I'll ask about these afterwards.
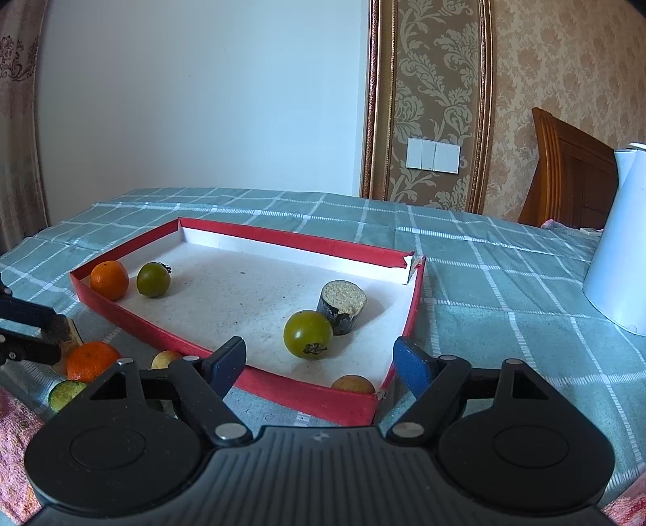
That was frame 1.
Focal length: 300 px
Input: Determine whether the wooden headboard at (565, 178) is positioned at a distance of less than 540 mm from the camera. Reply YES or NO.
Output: NO.
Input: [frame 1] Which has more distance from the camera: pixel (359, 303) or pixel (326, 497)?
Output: pixel (359, 303)
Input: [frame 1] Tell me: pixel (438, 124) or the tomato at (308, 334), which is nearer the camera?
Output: tomato at (308, 334)
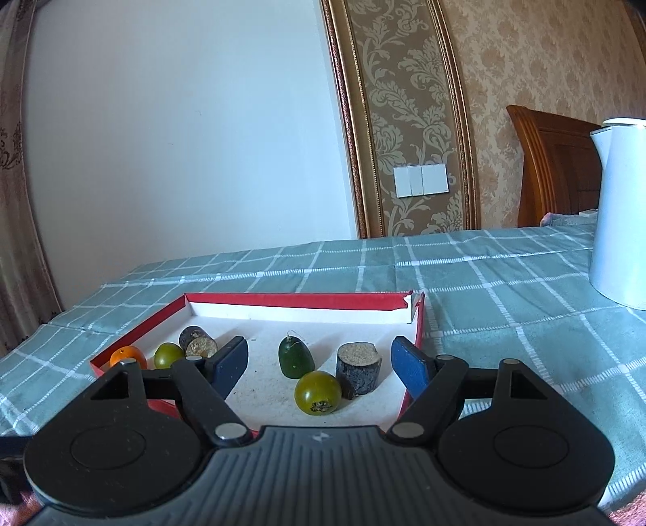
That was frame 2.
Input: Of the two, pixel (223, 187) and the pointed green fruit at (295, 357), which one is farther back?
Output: pixel (223, 187)
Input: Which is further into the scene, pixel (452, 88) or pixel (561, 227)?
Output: pixel (452, 88)
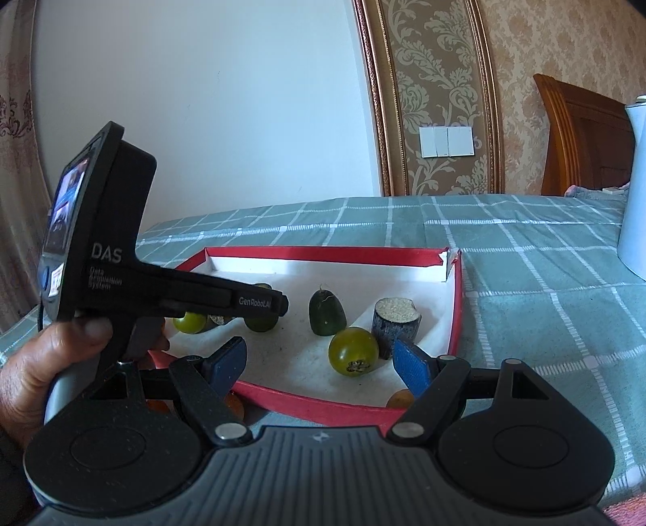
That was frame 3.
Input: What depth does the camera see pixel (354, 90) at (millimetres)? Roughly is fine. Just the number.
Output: 768
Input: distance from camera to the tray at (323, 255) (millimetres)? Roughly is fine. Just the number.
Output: 330
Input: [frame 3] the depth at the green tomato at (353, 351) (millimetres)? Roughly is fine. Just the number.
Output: 189
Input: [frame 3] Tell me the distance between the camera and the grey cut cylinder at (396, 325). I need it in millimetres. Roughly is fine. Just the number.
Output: 198
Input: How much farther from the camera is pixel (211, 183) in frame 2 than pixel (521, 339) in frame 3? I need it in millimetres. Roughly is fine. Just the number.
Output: 665
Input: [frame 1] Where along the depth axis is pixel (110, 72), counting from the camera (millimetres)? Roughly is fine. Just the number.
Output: 665
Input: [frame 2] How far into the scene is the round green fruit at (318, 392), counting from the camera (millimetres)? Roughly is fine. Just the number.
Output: 199
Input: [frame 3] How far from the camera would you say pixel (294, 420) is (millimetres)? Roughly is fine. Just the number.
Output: 174
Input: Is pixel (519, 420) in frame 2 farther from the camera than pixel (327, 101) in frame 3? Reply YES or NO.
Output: NO.
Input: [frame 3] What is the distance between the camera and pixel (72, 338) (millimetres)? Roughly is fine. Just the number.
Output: 96
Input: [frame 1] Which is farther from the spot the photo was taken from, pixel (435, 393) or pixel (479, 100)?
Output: pixel (479, 100)
